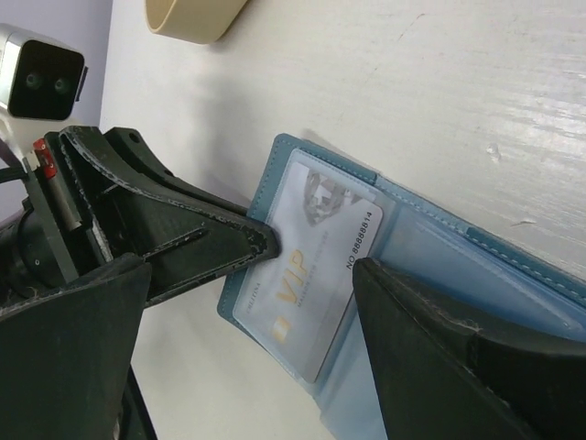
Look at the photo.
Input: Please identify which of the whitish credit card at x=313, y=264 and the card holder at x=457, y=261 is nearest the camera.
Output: From the camera's viewpoint, the closer of the whitish credit card at x=313, y=264 and the card holder at x=457, y=261 is the card holder.
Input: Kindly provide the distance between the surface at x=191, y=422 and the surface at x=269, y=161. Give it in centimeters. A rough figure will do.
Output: The 3D distance between the surface at x=191, y=422 and the surface at x=269, y=161 comes to 22 cm.
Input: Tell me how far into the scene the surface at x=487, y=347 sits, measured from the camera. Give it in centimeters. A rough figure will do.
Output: Along the camera's viewing axis, the surface at x=487, y=347 is 7 cm out.
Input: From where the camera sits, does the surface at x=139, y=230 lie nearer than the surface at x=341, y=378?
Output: No.
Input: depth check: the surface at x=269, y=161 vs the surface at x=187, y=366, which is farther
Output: For the surface at x=269, y=161 versus the surface at x=187, y=366, the deeper object is the surface at x=187, y=366.
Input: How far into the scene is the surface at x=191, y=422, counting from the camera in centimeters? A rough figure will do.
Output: The scene depth at the surface at x=191, y=422 is 30 cm.
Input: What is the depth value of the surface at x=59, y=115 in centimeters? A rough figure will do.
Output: The photo places the surface at x=59, y=115 at a depth of 21 cm.
